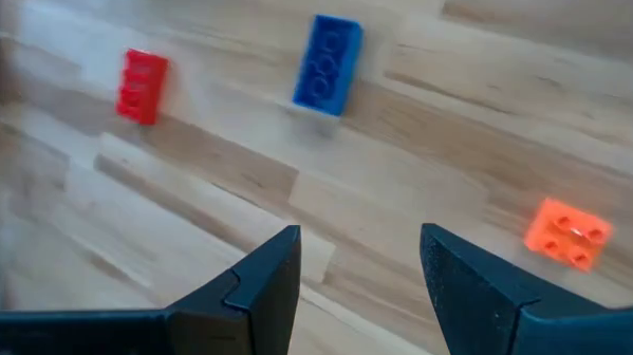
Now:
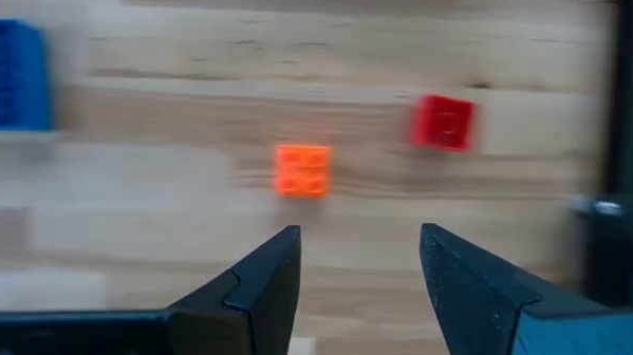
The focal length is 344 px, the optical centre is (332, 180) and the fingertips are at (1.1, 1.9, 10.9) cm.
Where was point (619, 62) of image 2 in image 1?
out of view
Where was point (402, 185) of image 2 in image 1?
out of view
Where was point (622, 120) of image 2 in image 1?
out of view
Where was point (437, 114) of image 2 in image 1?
out of view
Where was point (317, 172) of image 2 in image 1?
[585, 243]
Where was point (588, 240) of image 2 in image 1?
out of view
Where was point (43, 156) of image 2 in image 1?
[325, 135]
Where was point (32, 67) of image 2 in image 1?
[347, 60]
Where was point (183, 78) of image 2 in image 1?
[464, 100]
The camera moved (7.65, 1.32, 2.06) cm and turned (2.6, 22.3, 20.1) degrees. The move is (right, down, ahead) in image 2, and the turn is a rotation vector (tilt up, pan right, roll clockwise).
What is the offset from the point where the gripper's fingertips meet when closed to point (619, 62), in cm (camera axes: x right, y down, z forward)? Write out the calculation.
Match in image 1: out of view, so can't triangulate
Depth ≈ 23.3 cm
Right of the camera ≈ 19.7 cm
Down from the camera ≈ -8.1 cm
Offset = (right, down, depth) − fingertips = (19.7, -8.1, 23.3) − (1.1, 1.9, 10.9) = (18.6, -10.0, 12.4) cm
Between the fingers? no
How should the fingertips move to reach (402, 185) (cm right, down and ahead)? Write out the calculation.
Match in image 1: out of view, so can't triangulate
Depth ≈ 24.0 cm
Right of the camera = (x − centre x) × depth / focal length = (402 − 332) × 24.0 / 344 = 4.9 cm
Down from the camera = (y − centre y) × depth / focal length = (185 − 180) × 24.0 / 344 = 0.3 cm
Offset = (right, down, depth) − fingertips = (4.9, 0.3, 24.0) − (1.1, 1.9, 10.9) = (3.8, -1.6, 13.1) cm
Between the fingers? no
